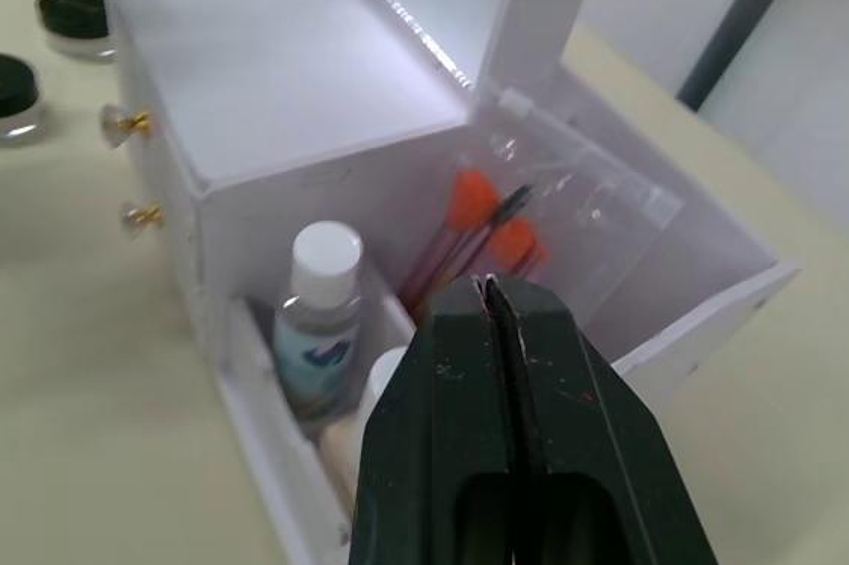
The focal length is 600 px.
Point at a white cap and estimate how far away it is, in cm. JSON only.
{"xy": [330, 248], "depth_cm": 19.7}
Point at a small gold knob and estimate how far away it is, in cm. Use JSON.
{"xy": [118, 124], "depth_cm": 25.9}
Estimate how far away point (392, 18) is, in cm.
30.9
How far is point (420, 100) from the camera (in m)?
0.260
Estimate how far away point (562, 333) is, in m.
0.073
